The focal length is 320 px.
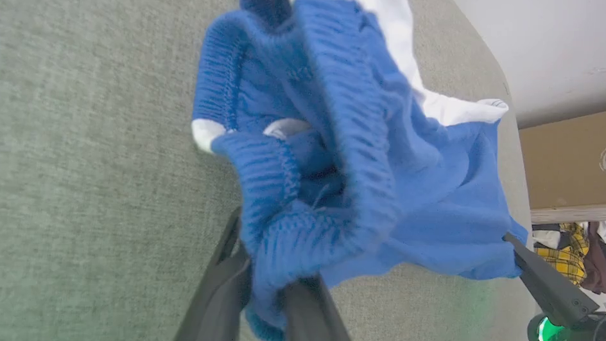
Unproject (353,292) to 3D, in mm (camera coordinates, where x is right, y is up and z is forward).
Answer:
(27, -66, 173)

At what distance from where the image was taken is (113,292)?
0.094 m

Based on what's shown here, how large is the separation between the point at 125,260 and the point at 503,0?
0.736 metres

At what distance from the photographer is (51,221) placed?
0.084 meters

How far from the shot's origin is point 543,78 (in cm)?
82.5

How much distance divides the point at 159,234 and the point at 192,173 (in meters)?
0.024

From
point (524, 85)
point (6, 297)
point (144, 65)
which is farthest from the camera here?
point (524, 85)

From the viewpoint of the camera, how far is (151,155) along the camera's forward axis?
104 millimetres

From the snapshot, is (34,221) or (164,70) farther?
(164,70)

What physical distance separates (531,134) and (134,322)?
3.872ft

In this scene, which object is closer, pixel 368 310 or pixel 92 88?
pixel 92 88

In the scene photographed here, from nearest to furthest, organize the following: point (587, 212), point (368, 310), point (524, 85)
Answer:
1. point (368, 310)
2. point (524, 85)
3. point (587, 212)

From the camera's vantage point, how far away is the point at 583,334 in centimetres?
23.1

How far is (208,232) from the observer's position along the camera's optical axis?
0.384 feet

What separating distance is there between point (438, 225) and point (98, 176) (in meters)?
0.177

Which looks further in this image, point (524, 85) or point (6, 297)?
point (524, 85)

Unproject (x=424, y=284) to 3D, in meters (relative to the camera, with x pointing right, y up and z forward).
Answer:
(0.083, -0.079, 0.228)

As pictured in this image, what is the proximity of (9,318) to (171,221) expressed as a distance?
5.1 cm

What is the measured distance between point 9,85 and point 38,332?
70mm

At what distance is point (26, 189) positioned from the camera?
0.080 metres

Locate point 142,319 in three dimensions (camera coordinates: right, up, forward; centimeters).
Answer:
(-5.3, -5.0, 10.0)

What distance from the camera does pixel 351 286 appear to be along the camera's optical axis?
172 millimetres

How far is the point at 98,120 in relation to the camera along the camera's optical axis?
93 millimetres
